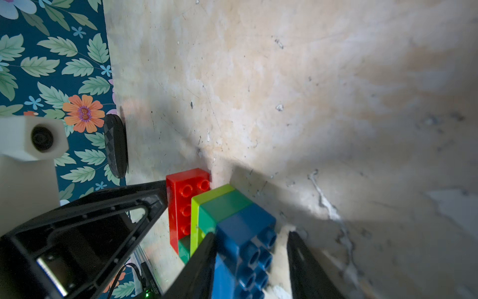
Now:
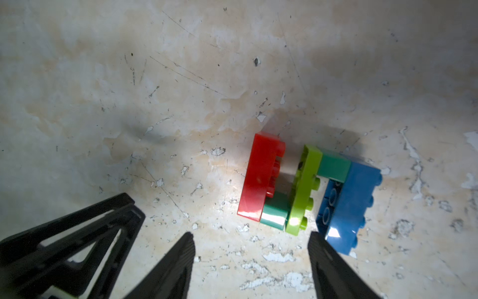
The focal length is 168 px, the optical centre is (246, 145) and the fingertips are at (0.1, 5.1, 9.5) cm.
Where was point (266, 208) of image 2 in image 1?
[180, 244]
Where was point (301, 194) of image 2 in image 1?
[192, 242]
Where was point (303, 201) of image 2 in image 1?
[193, 248]
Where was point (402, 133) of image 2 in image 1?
[313, 180]
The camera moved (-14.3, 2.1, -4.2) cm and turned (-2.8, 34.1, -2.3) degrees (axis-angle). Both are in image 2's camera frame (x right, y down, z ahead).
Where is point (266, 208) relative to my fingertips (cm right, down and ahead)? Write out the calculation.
In image 1: (180, 244)
Lens distortion: small
With the camera's turn undone = (180, 244) rotated by (2.8, -34.1, 2.3) degrees = (1, 285)
Disparity in x = 1 − 266 = -265 px
Pixels from centre = 1 − 246 = -245 px
Depth = (focal length × move right − pixels from centre × move ahead) / disparity = (168 × (-14.3) − (-245) × (-4.2)) / (-265) = (-2402.4 − 1029) / (-265) = -3431.4 / (-265) = 12.9 cm
Right of the camera ≈ 1.5 cm
Down from the camera ≈ 4.5 cm
From the fingertips = (right, down, depth) − fingertips = (1.5, 4.5, 12.9) − (0.1, 5.1, 9.5) = (1.4, -0.6, 3.4) cm
Between the fingers? no
